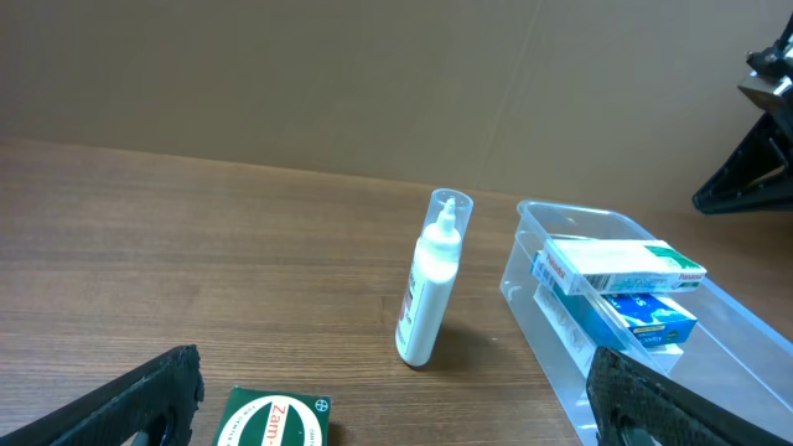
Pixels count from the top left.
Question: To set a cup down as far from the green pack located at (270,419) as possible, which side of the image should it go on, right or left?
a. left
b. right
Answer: b. right

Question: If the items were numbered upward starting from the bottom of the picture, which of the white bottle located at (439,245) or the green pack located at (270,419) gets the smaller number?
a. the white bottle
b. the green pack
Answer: b. the green pack

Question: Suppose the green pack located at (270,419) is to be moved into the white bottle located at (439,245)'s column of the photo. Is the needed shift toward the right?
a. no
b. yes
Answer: b. yes

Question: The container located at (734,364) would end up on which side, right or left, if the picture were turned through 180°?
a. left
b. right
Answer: a. left

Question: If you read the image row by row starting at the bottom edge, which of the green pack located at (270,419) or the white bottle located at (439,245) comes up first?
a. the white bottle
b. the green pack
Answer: b. the green pack

